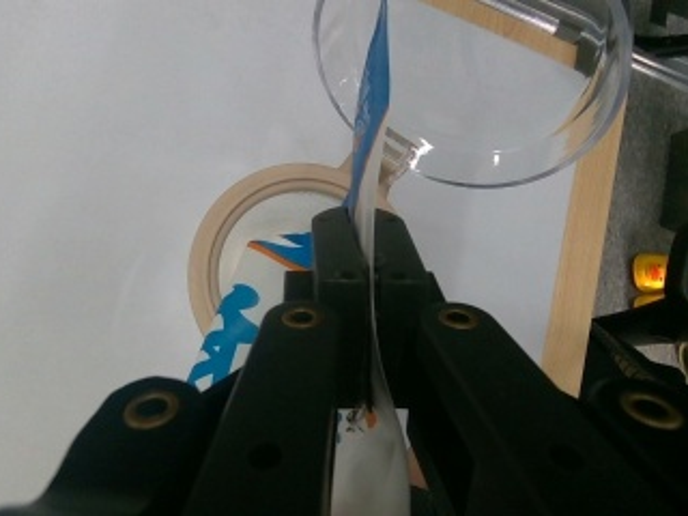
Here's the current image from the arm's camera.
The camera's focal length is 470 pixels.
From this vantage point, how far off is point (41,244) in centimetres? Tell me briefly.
Roughly 22.3 cm.
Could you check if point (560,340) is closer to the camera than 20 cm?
No
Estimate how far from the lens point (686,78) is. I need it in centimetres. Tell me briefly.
125.7 cm, roughly.
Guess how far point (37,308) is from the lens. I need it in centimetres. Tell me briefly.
Looks like 21.8 cm.
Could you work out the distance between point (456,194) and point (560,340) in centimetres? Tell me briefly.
About 11.3 cm apart.
